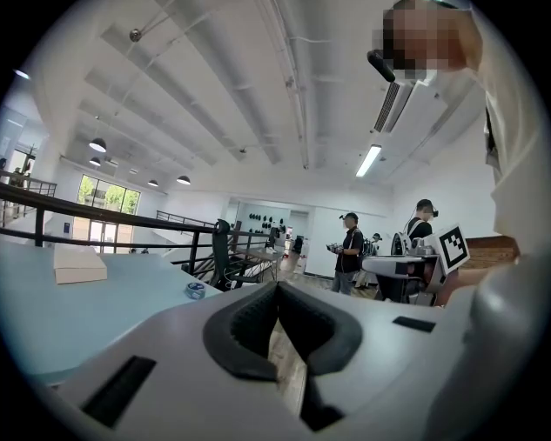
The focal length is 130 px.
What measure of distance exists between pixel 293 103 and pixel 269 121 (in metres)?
0.992

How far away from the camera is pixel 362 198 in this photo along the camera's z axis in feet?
12.434

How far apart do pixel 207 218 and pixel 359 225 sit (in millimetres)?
5787

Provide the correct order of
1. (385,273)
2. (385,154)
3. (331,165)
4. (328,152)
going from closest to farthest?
(385,273), (385,154), (328,152), (331,165)

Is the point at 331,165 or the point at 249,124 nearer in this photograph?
the point at 249,124

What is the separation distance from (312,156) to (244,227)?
164.66 inches

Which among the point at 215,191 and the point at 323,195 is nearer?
the point at 323,195

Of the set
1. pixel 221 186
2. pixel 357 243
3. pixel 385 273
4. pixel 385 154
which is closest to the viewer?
pixel 385 273

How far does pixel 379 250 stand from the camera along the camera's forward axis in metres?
3.471

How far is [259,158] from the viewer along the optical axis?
4.703m

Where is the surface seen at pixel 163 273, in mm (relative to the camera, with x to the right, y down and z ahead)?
(-675, 322, 619)

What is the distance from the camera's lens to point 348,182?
155.98 inches

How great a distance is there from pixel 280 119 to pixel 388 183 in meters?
3.894

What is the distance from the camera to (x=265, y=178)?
188.54 inches

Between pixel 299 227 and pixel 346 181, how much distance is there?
2720mm

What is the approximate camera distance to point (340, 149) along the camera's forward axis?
3.057m

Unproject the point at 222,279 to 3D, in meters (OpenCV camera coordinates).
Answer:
(-0.596, 0.668, 1.350)

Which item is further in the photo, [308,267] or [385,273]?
[308,267]

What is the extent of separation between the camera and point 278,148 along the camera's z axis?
3.806 meters

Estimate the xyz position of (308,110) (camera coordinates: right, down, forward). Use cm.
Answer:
(61.4, -203.6, 197.6)

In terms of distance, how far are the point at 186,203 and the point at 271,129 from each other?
5.075 m

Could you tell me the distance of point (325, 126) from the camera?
246.2 cm

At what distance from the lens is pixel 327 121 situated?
7.536 feet
